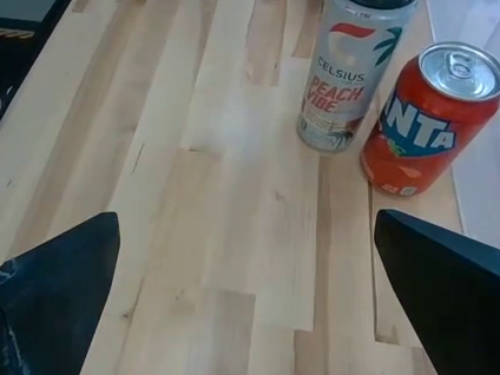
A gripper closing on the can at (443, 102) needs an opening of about 2.5 in.
